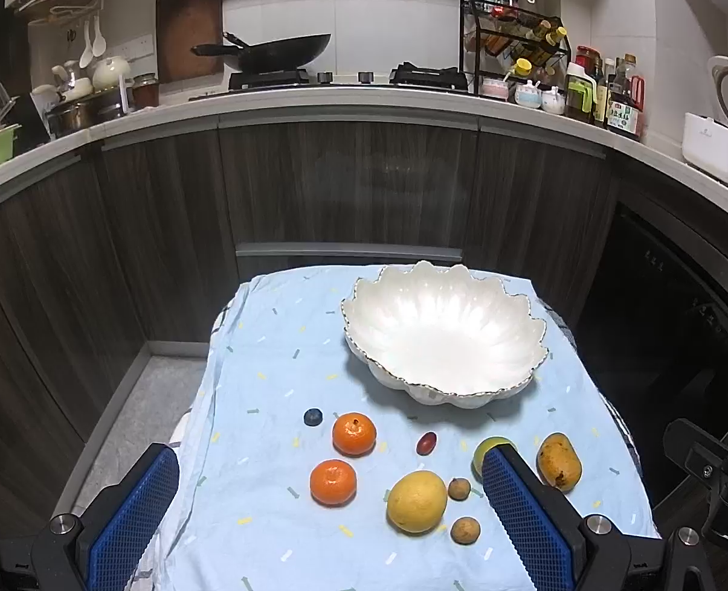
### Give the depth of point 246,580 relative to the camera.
Approximately 24.0 centimeters.

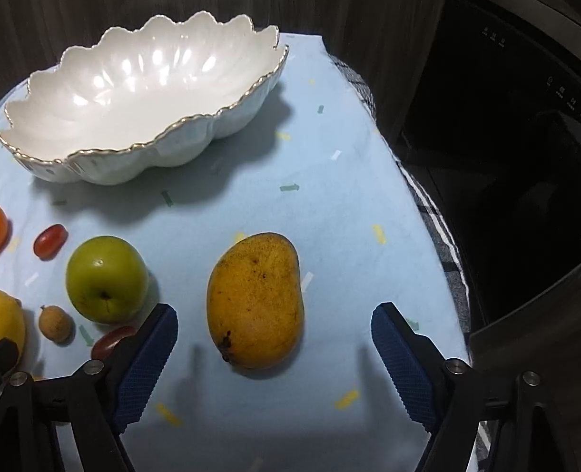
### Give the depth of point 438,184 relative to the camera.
Approximately 63.2 centimeters.

